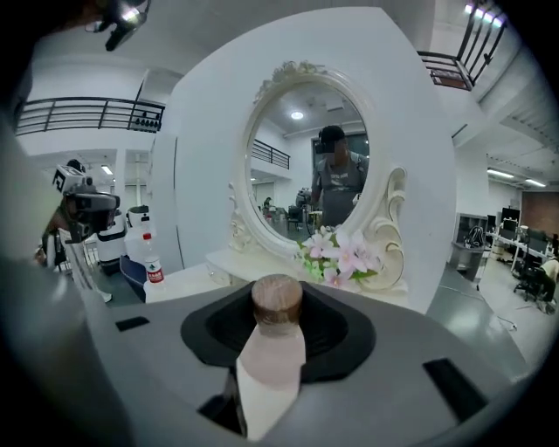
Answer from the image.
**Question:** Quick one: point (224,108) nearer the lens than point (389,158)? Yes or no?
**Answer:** no

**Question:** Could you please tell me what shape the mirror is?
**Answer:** Oval

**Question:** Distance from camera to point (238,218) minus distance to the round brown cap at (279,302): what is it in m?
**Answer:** Point (238,218) sits 0.488 m further back.

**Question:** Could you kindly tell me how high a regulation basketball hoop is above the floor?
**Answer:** 10 feet (about 3.05 metres)

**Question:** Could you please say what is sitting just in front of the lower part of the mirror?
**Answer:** Pink and white flowers

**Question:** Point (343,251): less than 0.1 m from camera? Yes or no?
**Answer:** no

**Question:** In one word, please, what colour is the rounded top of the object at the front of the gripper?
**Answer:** Brown

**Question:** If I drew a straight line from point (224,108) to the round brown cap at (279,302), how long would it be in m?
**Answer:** My estimate is 0.911 m.

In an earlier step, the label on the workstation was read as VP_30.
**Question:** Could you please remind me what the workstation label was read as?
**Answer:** The workstation label was read as VP_30.

